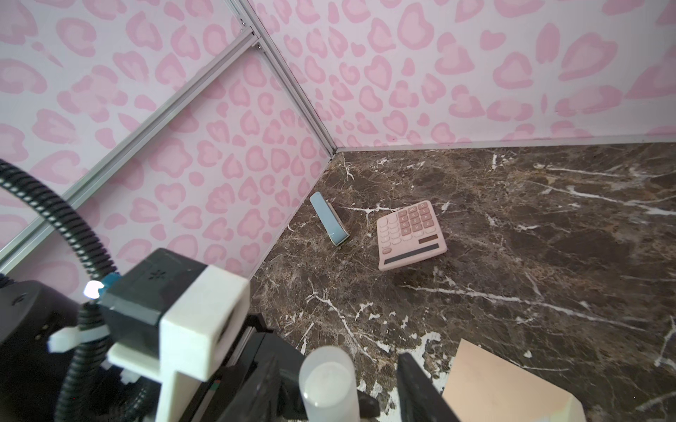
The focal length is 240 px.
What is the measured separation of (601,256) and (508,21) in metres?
0.35

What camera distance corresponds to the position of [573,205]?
357mm

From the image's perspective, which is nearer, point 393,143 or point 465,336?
point 465,336

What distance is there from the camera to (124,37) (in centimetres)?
48.8

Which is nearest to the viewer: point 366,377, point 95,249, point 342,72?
point 95,249

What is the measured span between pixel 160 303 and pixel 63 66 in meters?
0.64

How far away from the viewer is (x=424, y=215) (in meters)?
0.46

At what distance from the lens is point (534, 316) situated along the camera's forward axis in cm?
30.8

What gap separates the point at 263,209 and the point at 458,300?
0.59m

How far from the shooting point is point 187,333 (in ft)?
0.28

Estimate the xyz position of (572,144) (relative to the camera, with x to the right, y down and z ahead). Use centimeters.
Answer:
(41.1, -11.0, 41.1)

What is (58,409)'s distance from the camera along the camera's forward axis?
119mm

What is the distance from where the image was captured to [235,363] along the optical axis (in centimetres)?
14.9

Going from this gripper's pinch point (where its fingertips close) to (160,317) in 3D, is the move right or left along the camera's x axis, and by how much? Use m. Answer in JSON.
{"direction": "left", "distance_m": 0.062}

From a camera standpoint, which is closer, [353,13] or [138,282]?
[138,282]

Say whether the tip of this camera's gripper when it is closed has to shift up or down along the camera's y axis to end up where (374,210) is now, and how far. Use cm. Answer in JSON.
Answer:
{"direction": "up", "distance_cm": 5.3}

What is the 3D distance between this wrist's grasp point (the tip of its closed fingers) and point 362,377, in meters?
0.34

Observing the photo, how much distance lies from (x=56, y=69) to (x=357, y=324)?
2.312ft

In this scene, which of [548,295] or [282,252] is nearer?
[548,295]

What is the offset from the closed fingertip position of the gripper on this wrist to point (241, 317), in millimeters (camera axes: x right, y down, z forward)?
(-46, -2, 22)

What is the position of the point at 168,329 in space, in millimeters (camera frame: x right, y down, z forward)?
(-60, 39, 85)

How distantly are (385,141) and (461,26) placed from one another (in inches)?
13.08

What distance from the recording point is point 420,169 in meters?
0.57

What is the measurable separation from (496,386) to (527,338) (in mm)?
69

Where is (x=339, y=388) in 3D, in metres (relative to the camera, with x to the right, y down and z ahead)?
(0.002, 0.075, 0.108)

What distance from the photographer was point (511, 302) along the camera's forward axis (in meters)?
0.33

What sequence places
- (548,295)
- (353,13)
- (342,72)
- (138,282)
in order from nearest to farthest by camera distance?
(138,282)
(548,295)
(353,13)
(342,72)
